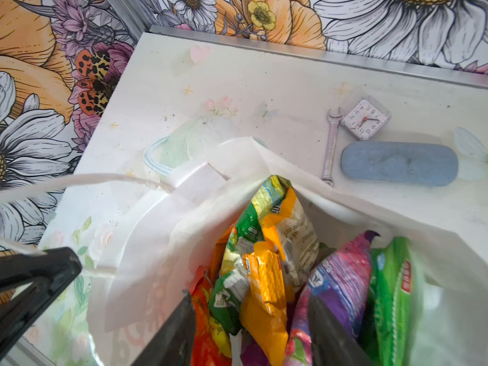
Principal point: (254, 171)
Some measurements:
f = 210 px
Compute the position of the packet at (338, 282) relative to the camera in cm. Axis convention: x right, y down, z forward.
[6.1, 6.2, 14.8]
